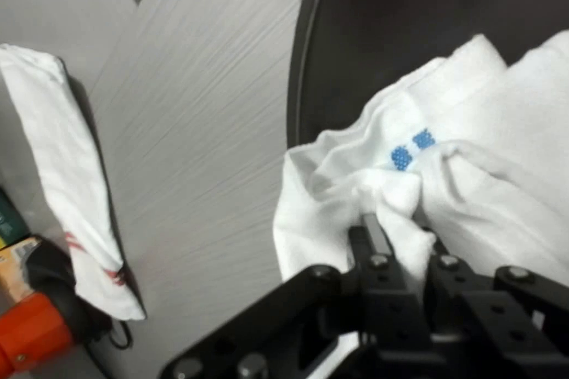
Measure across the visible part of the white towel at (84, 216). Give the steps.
True size ≈ 34.2 cm
Endpoints: (26, 49), (120, 319)
Apparent size = √((120 - 26)² + (319 - 49)²) = 286 px
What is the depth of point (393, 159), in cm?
17.1
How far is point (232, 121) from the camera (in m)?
0.278
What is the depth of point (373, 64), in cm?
17.0
